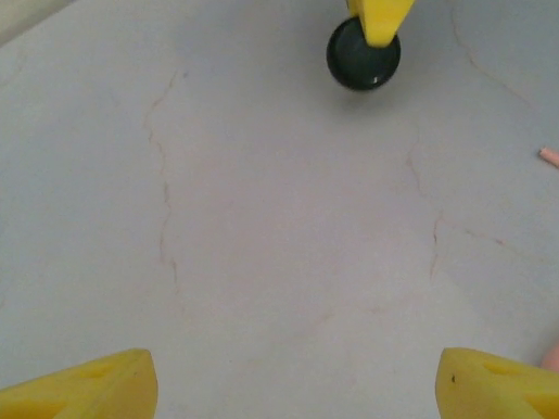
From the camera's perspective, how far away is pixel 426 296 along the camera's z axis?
223 millimetres

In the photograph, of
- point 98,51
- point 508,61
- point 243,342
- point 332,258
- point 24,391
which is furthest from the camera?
point 98,51

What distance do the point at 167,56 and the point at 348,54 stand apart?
19.4cm

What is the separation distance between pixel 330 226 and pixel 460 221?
0.250ft

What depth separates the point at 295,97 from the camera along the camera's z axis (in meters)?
0.335

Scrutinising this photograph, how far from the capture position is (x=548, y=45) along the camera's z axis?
0.331 metres

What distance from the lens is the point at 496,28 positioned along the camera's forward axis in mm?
353

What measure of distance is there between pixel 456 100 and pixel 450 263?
0.137 meters

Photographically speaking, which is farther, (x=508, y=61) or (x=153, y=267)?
(x=508, y=61)

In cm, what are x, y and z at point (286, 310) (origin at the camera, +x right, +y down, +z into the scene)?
(0.4, 5.5, 23.0)

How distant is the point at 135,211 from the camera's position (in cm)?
28.8

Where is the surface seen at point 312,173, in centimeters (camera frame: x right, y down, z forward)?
(2.2, -2.4, 28.5)

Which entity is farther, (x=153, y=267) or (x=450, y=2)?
(x=450, y=2)

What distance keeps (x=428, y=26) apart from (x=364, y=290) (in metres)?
0.259

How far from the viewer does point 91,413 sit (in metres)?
0.068

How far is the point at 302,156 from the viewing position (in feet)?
0.970

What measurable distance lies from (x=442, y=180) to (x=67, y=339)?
0.240 metres

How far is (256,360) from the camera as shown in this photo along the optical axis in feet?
0.709

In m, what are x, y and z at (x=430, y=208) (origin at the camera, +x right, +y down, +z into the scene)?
(0.091, 0.000, 0.255)

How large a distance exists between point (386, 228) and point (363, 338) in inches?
2.70

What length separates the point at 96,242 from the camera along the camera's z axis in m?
0.277

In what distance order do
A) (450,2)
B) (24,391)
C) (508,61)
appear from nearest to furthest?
(24,391), (508,61), (450,2)
